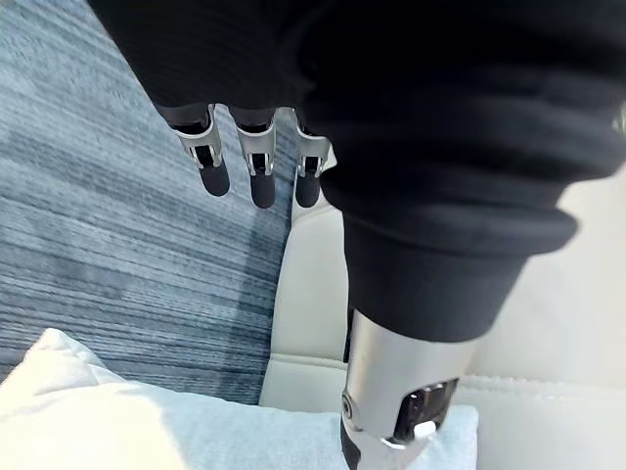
What is the true 3D distance from the spot at 204,65 to the spot at 453,170? No need to be exact.

6 cm

Judging from the image, how far is the spot at 409,446 from the spot at 279,103? No need to be exact.

10 cm

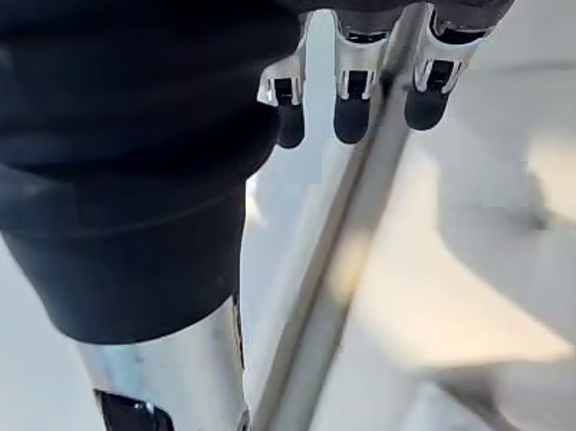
What is the true 3D distance from the spot at 418,191 to the spot at 128,26? No need to be exact.

52 cm

Judging from the image, how far is the spot at 359,256 from the spot at 224,275? No need to be exact.

50 cm

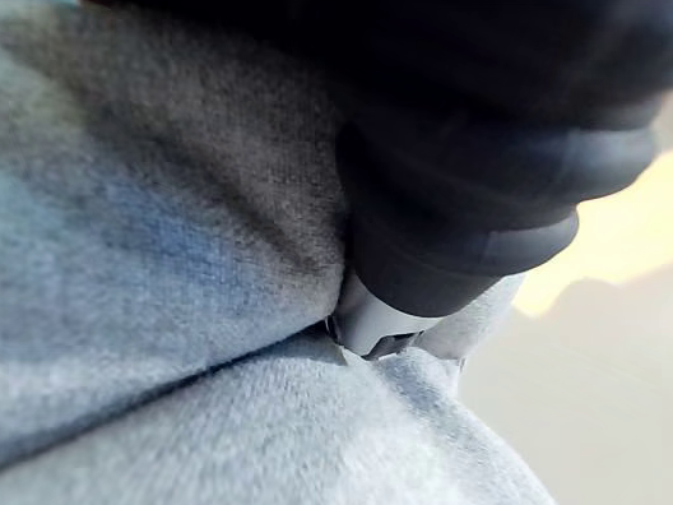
What is the true 3D distance from the spot at 419,154 to the spot at 77,282? No need to be exact.

6 cm

Judging from the image, how far is the spot at 588,176 from the spot at 238,463? No need to be exact.

8 cm

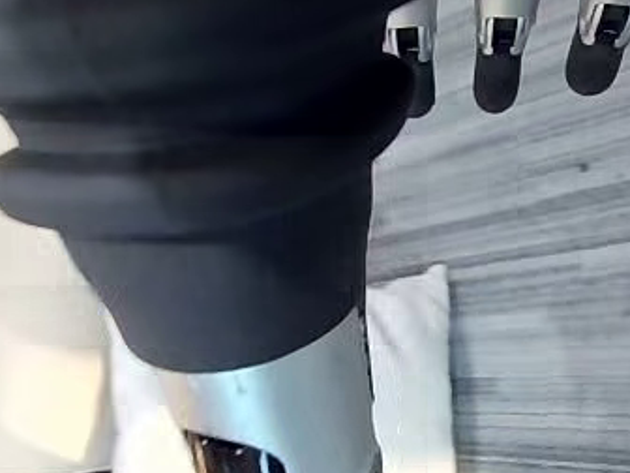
What is the true 3D distance from the spot at 218,470 to the spot at 269,220? No need to be exact.

4 cm

Judging from the image, how far is the spot at 617,149 from the spot at 477,411? No need to be exact.

33 cm

